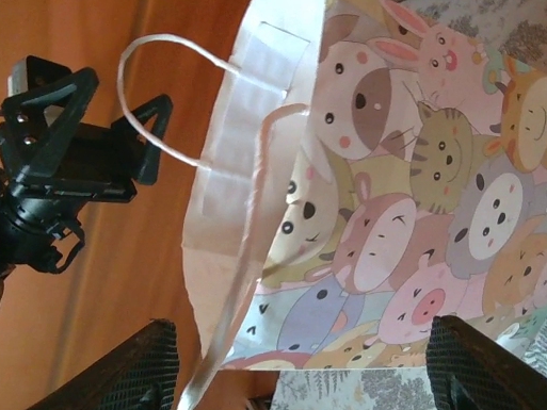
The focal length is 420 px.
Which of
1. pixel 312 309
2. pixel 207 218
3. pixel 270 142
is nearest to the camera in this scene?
pixel 270 142

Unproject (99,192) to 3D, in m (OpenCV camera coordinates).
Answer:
(-0.140, -0.010, 0.341)

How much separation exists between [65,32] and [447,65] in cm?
54.2

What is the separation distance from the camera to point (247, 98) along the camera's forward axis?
304 millimetres

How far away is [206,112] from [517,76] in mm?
501

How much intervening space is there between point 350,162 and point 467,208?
80mm

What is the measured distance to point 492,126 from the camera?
209 millimetres

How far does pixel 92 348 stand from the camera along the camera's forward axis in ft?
2.11

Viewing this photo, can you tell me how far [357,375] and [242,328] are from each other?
0.37 metres

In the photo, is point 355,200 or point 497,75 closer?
point 355,200

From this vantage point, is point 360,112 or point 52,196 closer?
point 360,112

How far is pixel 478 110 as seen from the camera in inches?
8.00

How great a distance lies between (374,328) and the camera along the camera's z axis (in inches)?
8.90

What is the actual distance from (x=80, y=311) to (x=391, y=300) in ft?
1.79

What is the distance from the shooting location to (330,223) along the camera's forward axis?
0.590 feet

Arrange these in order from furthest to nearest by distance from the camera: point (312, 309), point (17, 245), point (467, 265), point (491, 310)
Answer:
point (17, 245)
point (491, 310)
point (467, 265)
point (312, 309)

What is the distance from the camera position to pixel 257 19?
0.28 meters

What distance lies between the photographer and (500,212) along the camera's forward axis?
225 millimetres

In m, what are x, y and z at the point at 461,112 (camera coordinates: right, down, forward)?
(0.092, -0.046, 0.198)

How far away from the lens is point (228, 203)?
0.32 m

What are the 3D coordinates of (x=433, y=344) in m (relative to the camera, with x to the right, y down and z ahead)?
(0.035, 0.031, 0.090)

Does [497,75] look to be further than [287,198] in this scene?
Yes

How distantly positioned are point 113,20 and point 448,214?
55.1 cm
